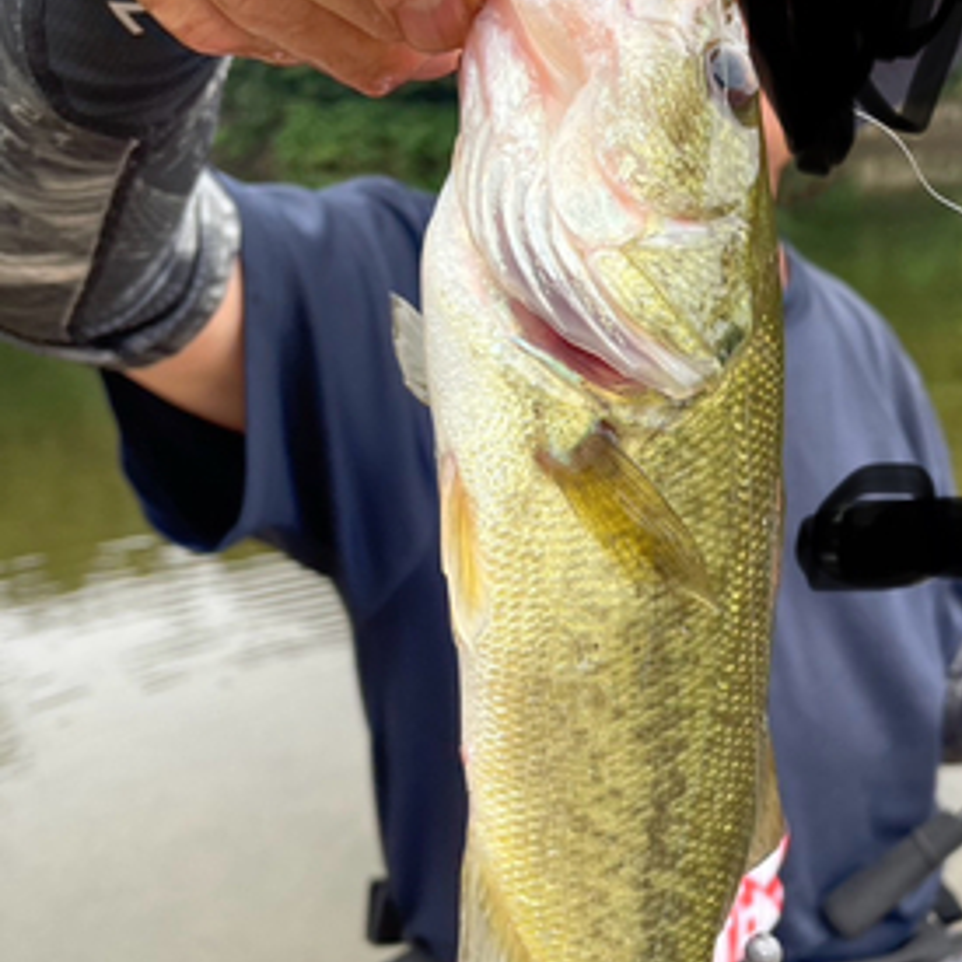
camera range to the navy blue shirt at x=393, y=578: 35.5 in
